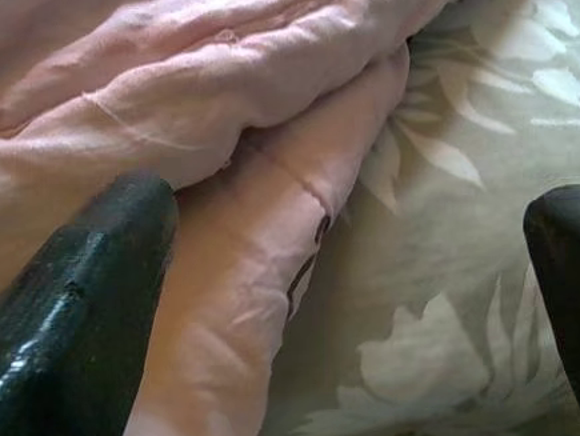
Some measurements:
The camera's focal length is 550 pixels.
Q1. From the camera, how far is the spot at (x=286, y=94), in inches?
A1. 6.5 in

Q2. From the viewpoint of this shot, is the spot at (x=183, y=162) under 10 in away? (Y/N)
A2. Y

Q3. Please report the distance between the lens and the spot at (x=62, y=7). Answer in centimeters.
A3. 14.4 cm

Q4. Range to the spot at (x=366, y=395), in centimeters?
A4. 19.8 cm

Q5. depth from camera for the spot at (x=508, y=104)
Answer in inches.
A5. 9.1 in

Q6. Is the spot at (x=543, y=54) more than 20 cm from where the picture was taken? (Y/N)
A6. Y

